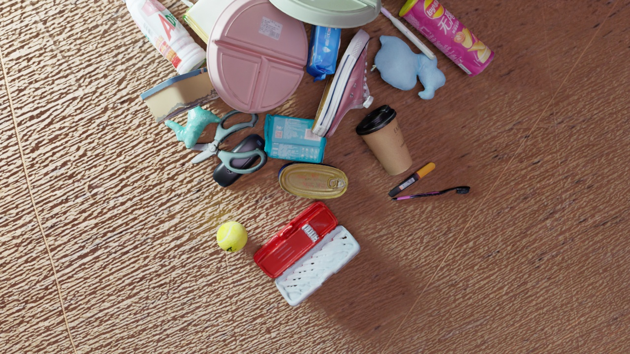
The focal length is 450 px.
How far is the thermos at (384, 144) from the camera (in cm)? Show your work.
Opposite edges: (368, 113), (410, 166)
Real span parallel to the image plane ≈ 14.5 cm
Span in pixels = √((410 − 368)² + (166 − 113)²) = 68 px
Distance from the camera = focal length × real span / span in pixels = 450 × 14.5 / 68 = 96.0 cm
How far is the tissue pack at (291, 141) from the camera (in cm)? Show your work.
Opposite edges: (264, 139), (326, 139)
Real span parallel to the image plane ≈ 13.0 cm
Span in pixels = 326 − 264 = 62 px
Distance from the camera = focal length × real span / span in pixels = 450 × 13.0 / 62 = 94.4 cm
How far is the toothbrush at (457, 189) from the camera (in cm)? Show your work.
Opposite edges: (392, 198), (469, 190)
Real span parallel to the image plane ≈ 17.9 cm
Span in pixels = √((469 − 392)² + (198 − 190)²) = 77 px
Distance from the camera = focal length × real span / span in pixels = 450 × 17.9 / 77 = 104.6 cm
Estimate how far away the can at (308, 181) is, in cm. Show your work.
Opposite edges: (278, 178), (348, 183)
Real span parallel to the image plane ≈ 15.1 cm
Span in pixels = √((348 − 278)² + (183 − 178)²) = 70 px
Distance from the camera = focal length × real span / span in pixels = 450 × 15.1 / 70 = 97.1 cm
